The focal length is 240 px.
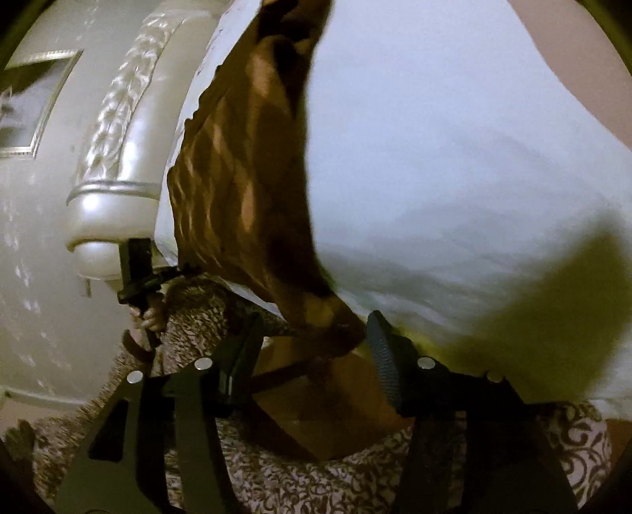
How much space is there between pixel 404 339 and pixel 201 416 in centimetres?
7.8

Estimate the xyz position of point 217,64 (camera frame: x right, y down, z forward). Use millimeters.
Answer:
(-227, -436, 395)

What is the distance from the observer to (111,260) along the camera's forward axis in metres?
0.85

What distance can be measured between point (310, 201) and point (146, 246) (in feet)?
1.36

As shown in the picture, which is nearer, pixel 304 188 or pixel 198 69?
pixel 304 188

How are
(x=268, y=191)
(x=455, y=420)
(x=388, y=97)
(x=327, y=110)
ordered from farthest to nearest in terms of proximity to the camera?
(x=268, y=191)
(x=327, y=110)
(x=388, y=97)
(x=455, y=420)

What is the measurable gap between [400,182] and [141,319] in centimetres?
46.6

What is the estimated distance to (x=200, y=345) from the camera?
0.36m

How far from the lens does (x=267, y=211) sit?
120 millimetres

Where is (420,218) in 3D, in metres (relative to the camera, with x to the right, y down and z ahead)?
(0.030, -0.011, 0.066)

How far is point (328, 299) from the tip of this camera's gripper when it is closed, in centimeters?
1.4

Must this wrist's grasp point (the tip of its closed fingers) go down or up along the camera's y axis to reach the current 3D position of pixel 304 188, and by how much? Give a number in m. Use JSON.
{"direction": "up", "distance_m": 0.067}

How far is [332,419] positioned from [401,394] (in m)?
0.77

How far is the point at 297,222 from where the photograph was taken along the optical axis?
114mm

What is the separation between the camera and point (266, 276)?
130 mm

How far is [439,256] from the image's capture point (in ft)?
0.21

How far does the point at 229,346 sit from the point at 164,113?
126.9cm

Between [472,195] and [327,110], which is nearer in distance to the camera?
[472,195]

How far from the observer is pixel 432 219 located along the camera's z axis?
63 millimetres

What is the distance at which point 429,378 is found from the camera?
6.6 cm

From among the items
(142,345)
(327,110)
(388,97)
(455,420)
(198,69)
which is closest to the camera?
(455,420)

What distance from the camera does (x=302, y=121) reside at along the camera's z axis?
0.362 ft

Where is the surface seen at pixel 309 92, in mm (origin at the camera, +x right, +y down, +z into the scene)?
(-3, -86, 108)

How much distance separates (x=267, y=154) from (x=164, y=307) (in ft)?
1.30

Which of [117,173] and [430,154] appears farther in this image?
[117,173]

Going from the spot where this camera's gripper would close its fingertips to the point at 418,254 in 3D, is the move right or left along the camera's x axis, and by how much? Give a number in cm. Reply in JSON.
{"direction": "right", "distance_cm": 3.1}

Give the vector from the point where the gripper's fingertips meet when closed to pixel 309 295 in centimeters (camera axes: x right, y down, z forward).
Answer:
(-0.5, -1.4, 0.1)
